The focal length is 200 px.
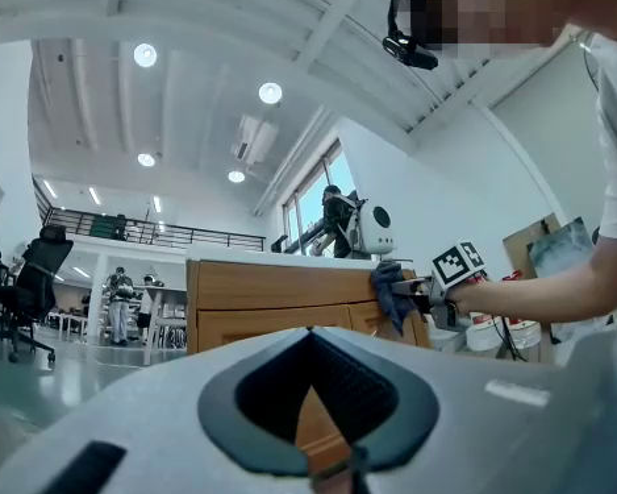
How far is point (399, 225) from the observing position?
2.81 meters

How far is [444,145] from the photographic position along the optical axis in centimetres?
219.6

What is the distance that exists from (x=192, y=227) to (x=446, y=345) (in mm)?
7182

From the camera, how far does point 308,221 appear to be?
18.340 ft

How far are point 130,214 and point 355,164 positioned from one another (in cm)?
721.1

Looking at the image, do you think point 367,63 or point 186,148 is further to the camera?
point 186,148

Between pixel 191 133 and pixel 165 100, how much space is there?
4.338ft

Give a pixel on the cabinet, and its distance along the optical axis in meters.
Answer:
[259,302], 0.299 meters

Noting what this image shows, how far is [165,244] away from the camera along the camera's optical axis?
561.1 centimetres

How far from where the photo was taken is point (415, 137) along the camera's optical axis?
248.1cm

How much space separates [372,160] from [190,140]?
226.26 inches

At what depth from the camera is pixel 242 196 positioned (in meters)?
7.37

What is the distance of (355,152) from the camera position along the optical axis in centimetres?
370.5

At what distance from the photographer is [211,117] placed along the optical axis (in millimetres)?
4801

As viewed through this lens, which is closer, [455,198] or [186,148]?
[455,198]

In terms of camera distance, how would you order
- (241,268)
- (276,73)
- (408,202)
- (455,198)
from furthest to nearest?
(408,202) → (455,198) → (276,73) → (241,268)

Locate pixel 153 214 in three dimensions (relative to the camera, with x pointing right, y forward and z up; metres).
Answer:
(-5.335, 5.697, 1.065)

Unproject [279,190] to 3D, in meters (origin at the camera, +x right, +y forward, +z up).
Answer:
(-0.980, 6.506, 1.922)
